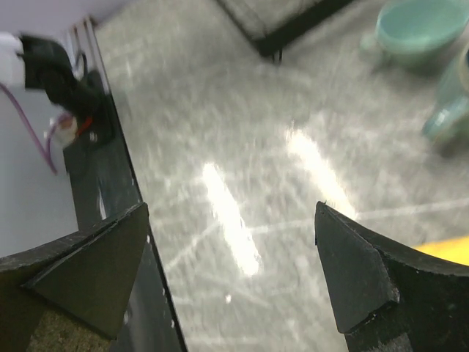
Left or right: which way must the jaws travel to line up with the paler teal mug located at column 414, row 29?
Right.

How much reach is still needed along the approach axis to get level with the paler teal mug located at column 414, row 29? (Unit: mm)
Approximately 300 millimeters.

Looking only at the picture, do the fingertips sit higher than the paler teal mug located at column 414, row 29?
No.

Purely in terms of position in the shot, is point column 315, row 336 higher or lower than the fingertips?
Lower.

